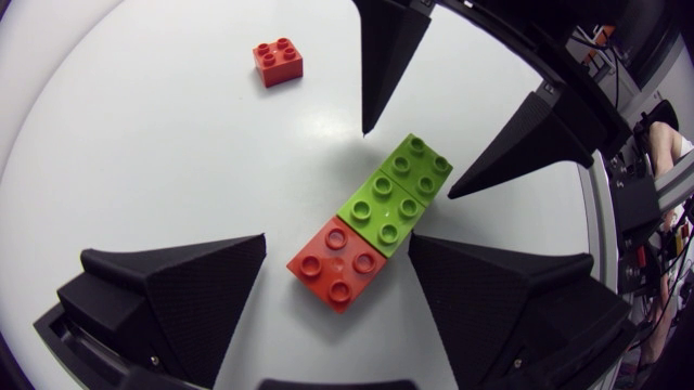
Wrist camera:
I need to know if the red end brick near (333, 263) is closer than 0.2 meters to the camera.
yes
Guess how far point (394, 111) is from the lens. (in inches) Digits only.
6.8
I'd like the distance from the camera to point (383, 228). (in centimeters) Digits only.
10.3
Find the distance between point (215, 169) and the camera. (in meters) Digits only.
0.142
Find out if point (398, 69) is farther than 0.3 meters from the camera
no
